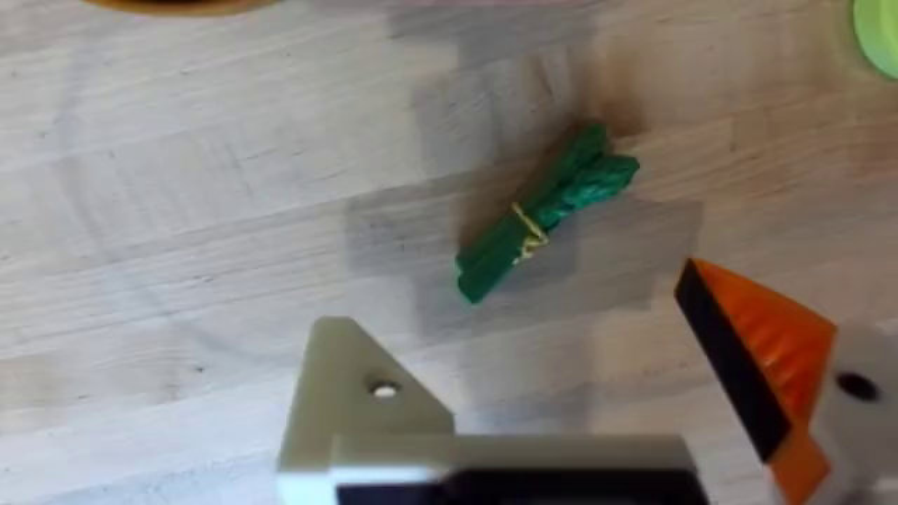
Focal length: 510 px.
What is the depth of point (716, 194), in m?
0.257
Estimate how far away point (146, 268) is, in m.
0.257
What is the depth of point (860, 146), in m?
0.252
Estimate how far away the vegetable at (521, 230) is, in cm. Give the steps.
Real size ~ 9.1 cm
Opposite edges: (457, 287), (610, 153)
Size in pixels = sqrt((610 - 457)**2 + (287 - 153)**2) = 203 px
Distance = focal length * real size / size in pixels = 510 * 9.1 / 203 = 22.9 cm
